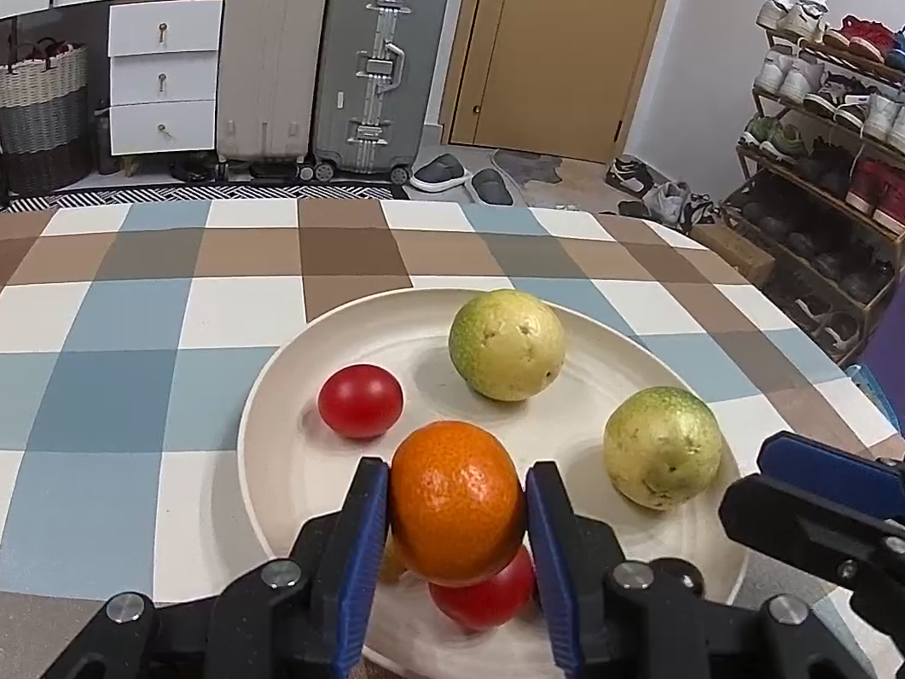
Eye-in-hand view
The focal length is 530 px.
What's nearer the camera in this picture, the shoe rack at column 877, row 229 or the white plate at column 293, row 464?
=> white plate
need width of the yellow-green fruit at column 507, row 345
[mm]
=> 53
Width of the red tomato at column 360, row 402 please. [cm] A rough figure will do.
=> 3
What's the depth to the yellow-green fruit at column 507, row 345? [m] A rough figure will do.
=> 0.23
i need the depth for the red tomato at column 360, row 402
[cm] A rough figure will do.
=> 21
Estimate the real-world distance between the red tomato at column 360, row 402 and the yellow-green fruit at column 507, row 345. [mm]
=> 68
